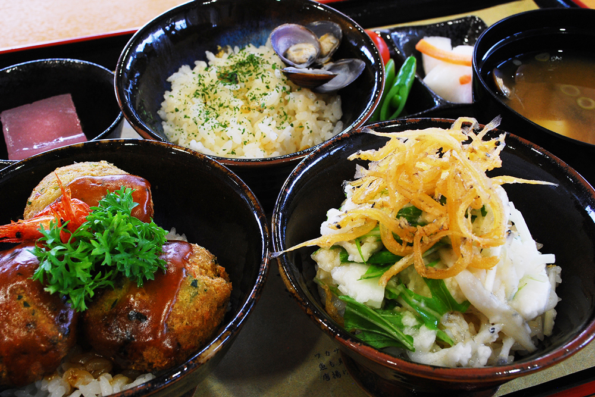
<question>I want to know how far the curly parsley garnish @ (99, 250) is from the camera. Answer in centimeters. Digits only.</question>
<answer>19.3</answer>
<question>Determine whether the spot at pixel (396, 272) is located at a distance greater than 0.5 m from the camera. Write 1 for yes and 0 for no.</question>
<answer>0</answer>
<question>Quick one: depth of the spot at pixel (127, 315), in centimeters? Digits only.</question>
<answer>19.5</answer>
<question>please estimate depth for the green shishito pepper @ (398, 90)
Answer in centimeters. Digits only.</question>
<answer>32.5</answer>
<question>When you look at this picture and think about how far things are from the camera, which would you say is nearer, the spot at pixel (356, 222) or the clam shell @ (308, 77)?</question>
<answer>spot at pixel (356, 222)</answer>
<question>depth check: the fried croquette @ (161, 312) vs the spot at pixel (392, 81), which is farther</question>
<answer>spot at pixel (392, 81)</answer>
